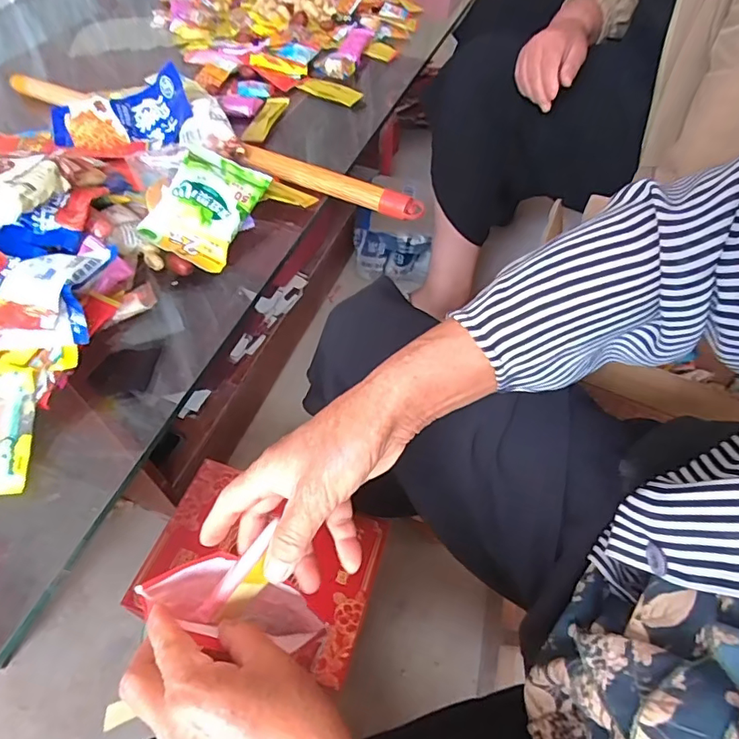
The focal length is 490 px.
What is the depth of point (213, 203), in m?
0.492
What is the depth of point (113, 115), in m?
0.556
